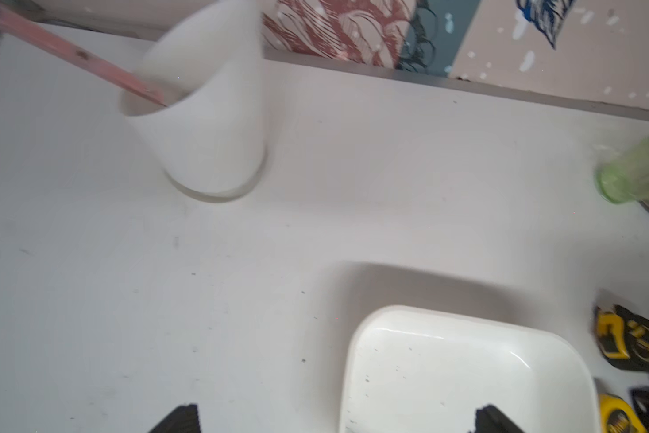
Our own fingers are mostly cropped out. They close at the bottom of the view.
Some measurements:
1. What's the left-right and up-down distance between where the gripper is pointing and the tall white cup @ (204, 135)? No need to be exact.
10 cm left, 6 cm up
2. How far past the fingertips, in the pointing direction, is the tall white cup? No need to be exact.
18 cm
